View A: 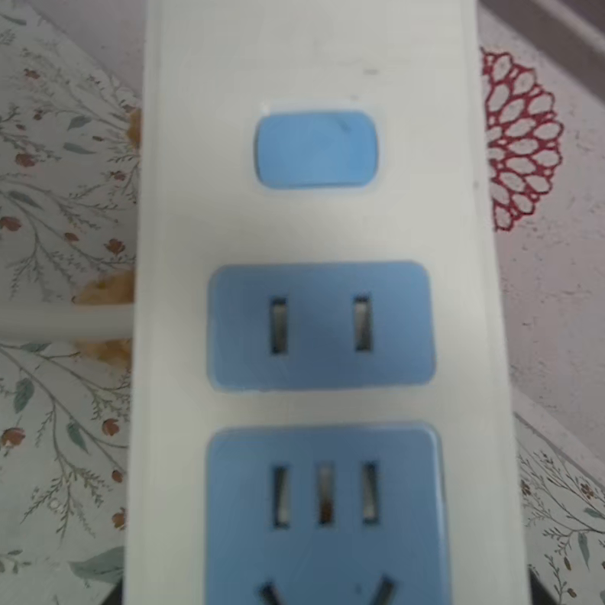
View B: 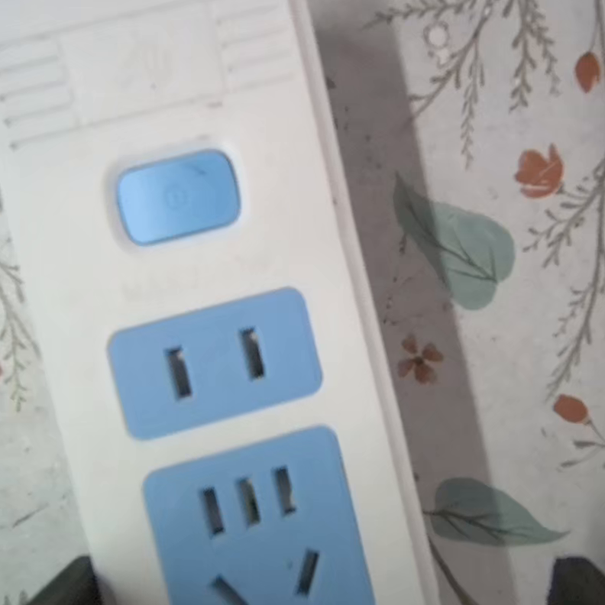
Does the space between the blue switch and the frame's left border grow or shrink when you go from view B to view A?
grow
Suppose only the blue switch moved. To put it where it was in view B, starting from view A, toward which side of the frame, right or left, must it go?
left
